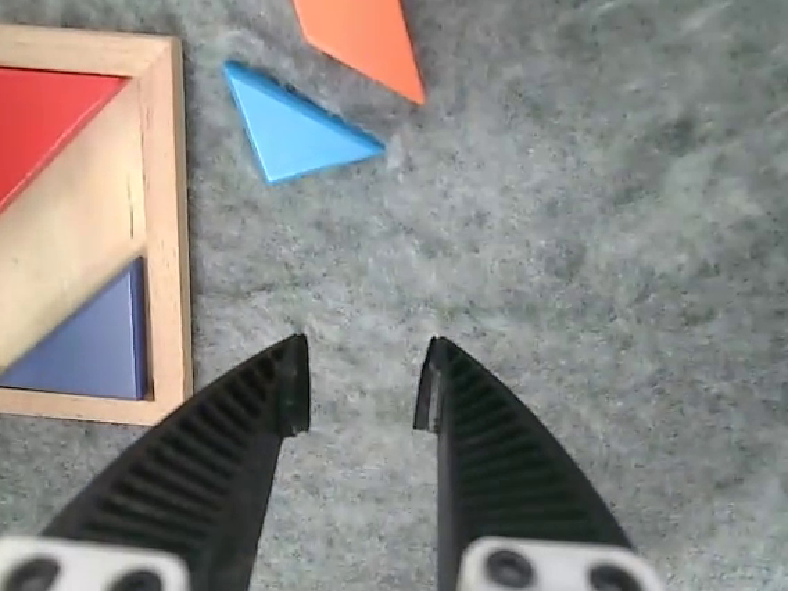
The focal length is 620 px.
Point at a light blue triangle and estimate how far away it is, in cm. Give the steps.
Location: (296, 132)
Edges: (263, 174), (308, 99)
Size in pixels = √((308 − 263)² + (174 − 99)²) = 87 px
True size ≈ 2.4 cm
Depth = focal length × true size ÷ size in pixels = 620 × 2.4 ÷ 87 = 17.1 cm
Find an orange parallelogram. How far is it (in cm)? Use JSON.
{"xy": [347, 2], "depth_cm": 15.5}
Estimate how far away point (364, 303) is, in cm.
19.4
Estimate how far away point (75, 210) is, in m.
0.186
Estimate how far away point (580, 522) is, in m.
0.082
